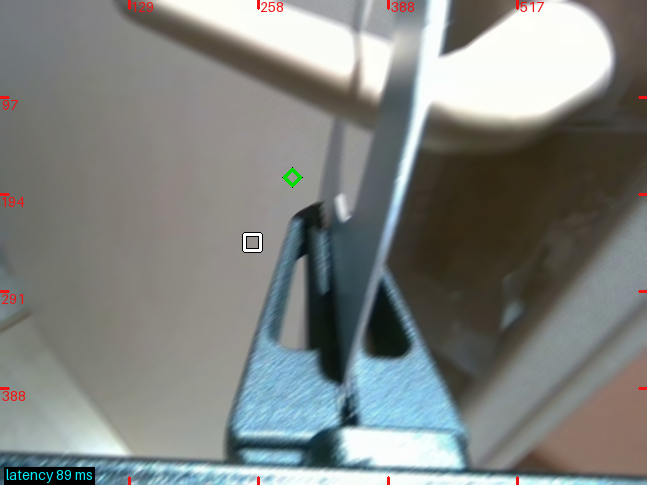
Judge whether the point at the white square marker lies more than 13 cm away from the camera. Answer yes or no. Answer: Yes
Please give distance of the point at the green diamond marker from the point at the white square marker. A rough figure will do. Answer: 7 cm
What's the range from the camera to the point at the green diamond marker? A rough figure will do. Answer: 22 cm
